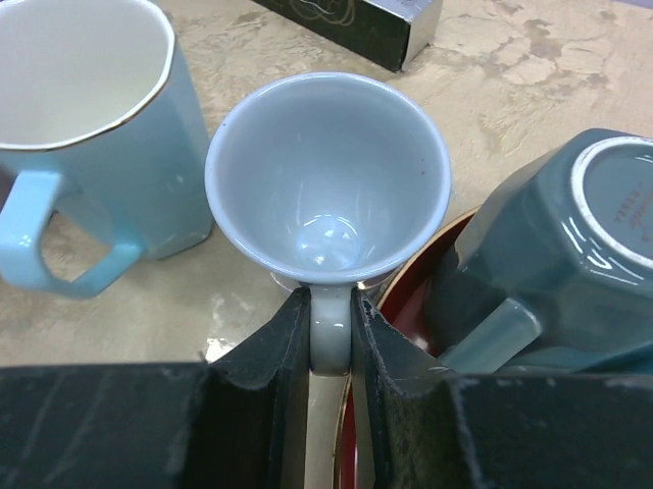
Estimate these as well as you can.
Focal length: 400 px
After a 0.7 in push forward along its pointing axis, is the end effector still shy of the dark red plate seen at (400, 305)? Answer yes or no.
Yes
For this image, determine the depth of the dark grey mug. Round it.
5 in
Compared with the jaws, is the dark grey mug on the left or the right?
Right
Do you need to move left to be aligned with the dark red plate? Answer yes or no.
No
